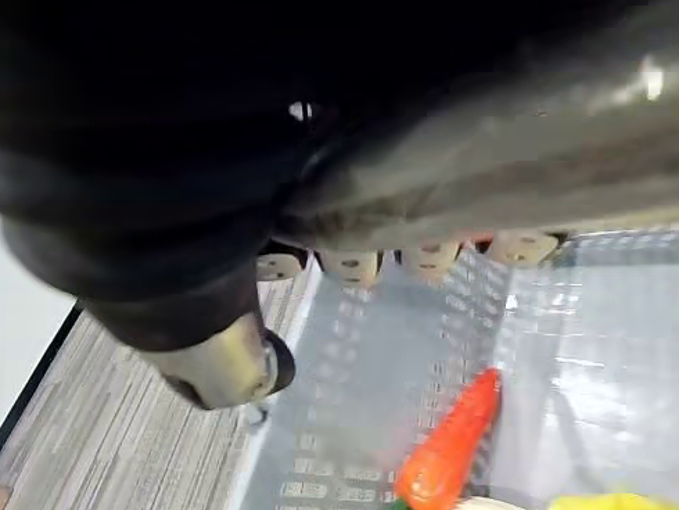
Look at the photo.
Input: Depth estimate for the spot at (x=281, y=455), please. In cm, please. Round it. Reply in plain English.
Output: The spot at (x=281, y=455) is at a depth of 21 centimetres.
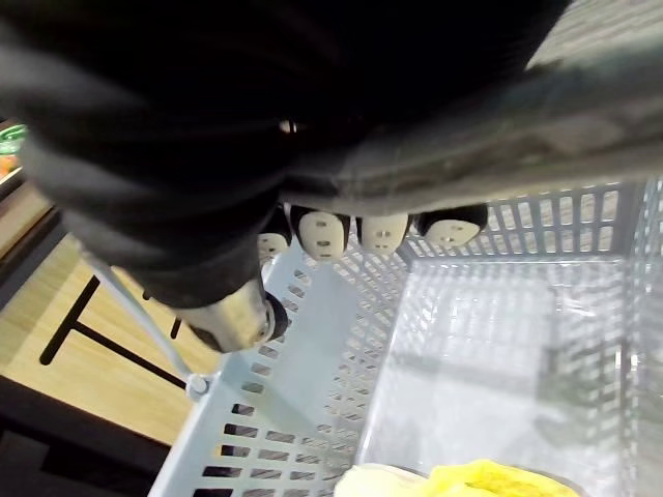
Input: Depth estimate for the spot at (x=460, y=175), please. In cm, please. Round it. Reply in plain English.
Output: The spot at (x=460, y=175) is at a depth of 6 centimetres.
